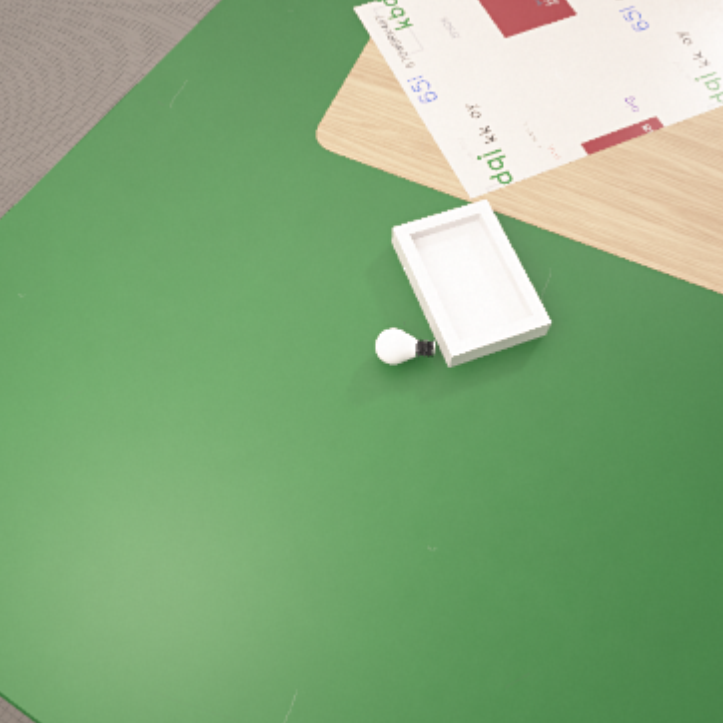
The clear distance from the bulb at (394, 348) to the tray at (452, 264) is 0.2 inches.
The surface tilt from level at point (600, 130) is 0°.
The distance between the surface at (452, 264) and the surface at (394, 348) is 3.2 inches.
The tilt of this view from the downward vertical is 24°.
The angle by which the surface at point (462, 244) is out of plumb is 90°.
